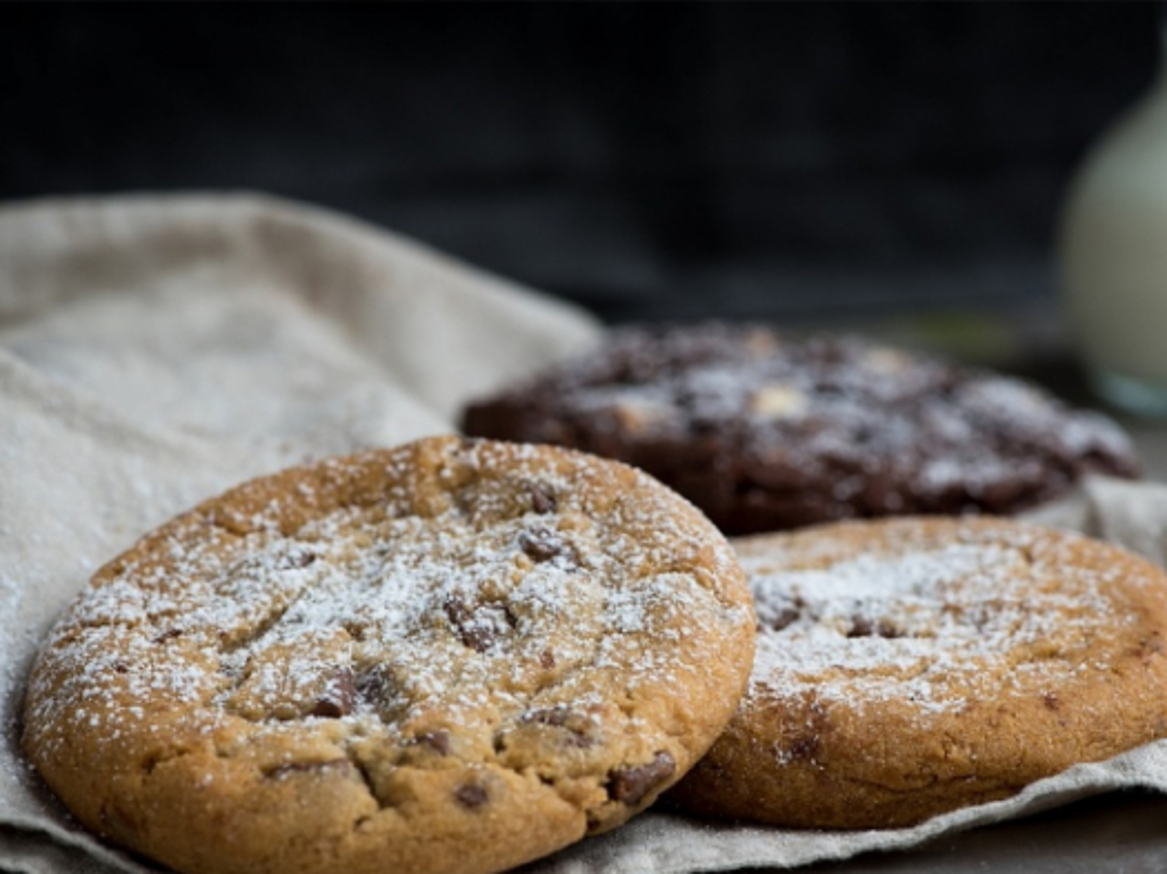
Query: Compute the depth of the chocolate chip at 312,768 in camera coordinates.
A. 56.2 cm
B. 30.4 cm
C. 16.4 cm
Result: B. 30.4 cm
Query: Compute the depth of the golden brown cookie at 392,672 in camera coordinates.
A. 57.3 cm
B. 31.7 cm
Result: B. 31.7 cm
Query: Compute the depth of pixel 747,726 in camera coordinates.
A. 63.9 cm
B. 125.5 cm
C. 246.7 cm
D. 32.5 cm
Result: D. 32.5 cm
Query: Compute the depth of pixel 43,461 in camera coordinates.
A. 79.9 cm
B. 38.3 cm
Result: B. 38.3 cm
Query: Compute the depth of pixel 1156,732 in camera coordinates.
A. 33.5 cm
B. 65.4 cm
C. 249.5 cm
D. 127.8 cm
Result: A. 33.5 cm
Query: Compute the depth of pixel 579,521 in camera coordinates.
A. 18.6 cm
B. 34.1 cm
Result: B. 34.1 cm
